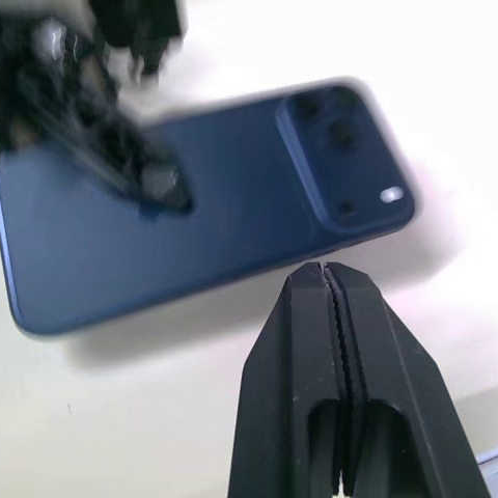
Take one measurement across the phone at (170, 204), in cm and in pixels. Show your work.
Real span ≈ 15.1 cm
Edges: (2, 251), (386, 144)
Span in pixels = sqrt((386 - 2)^2 + (251 - 144)^2) = 399 px
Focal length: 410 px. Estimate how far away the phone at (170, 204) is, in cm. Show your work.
Distance = focal length * real span / span in pixels = 410 * 15.1 / 399 = 15.5 cm
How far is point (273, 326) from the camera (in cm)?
7.3
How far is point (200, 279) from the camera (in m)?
0.14
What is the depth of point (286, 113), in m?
0.17
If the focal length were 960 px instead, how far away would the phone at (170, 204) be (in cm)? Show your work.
Distance = focal length * real span / span in pixels = 960 * 15.1 / 399 = 36.3 cm
